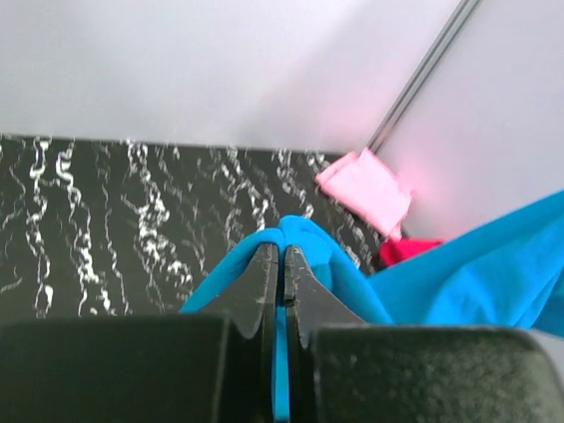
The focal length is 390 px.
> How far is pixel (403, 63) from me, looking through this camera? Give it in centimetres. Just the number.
91
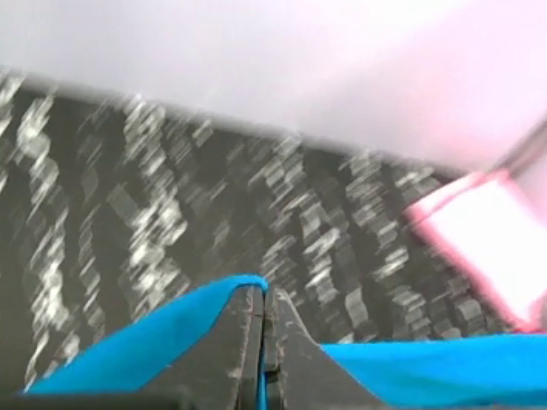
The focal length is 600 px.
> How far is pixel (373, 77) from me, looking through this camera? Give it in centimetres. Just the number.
84
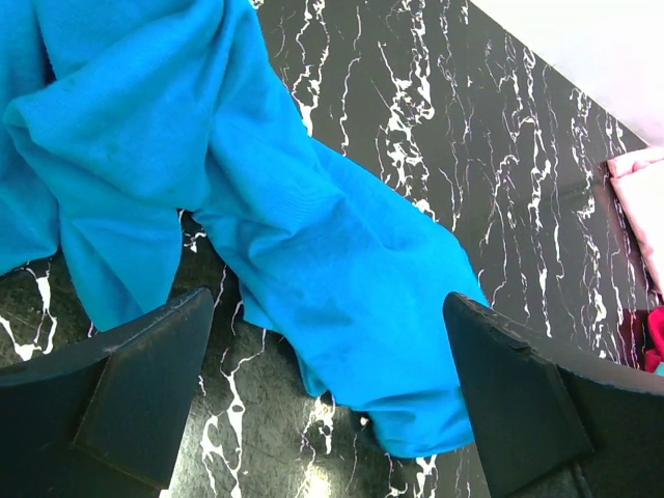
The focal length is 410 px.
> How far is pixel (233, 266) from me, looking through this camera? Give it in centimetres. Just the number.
25
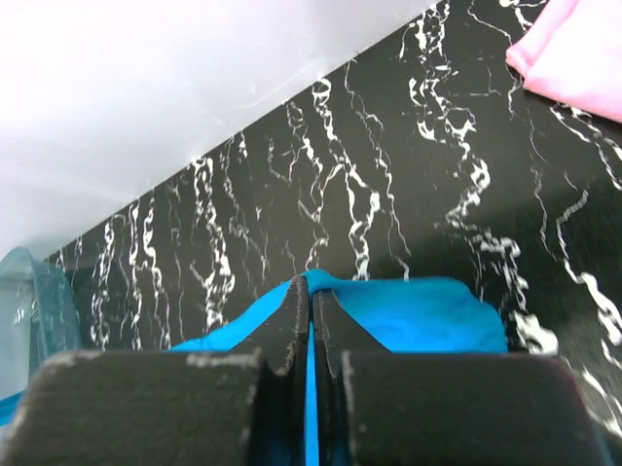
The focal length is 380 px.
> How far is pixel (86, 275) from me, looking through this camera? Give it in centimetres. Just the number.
68
